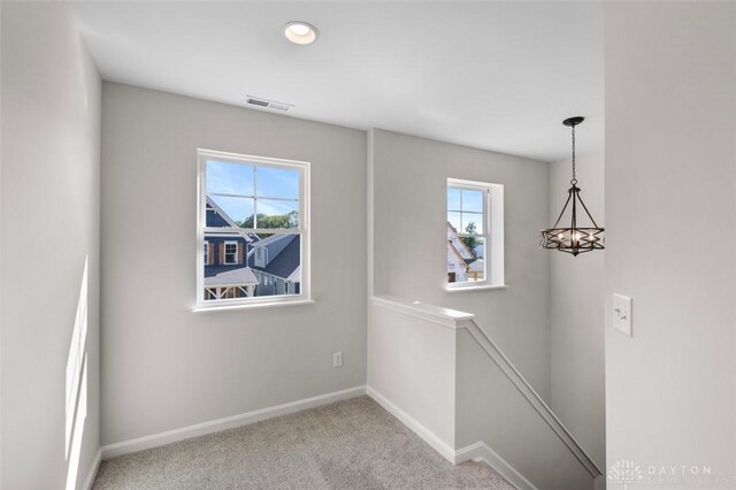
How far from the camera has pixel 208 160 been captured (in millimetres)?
2654

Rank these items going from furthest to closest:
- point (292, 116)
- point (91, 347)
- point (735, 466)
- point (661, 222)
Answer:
point (292, 116)
point (91, 347)
point (661, 222)
point (735, 466)

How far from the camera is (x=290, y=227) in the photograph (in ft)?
9.71

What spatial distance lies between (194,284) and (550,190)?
4.16 meters

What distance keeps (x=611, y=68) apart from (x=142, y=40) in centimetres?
218

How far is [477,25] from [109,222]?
2.45 meters

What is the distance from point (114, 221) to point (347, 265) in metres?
1.71

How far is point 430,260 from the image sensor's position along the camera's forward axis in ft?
11.4

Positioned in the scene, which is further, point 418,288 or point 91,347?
point 418,288

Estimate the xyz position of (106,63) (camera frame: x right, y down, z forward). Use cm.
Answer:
(-154, -107, 208)

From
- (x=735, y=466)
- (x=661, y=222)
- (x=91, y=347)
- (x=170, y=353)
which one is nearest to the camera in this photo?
(x=735, y=466)

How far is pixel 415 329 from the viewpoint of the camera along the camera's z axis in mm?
2553

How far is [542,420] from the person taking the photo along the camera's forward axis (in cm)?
256

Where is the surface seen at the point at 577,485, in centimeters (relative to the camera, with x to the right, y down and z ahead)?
(174, 200, 293)

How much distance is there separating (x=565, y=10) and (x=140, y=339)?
120 inches

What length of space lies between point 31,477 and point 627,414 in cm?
199

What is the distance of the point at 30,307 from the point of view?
1.22 m

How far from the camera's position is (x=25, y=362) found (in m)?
1.18

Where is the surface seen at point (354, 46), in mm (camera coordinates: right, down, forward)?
(-73, -1089, 1936)

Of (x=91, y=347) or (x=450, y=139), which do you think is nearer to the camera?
(x=91, y=347)

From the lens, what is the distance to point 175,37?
185 centimetres

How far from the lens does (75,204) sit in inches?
68.1

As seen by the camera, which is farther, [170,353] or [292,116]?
[292,116]
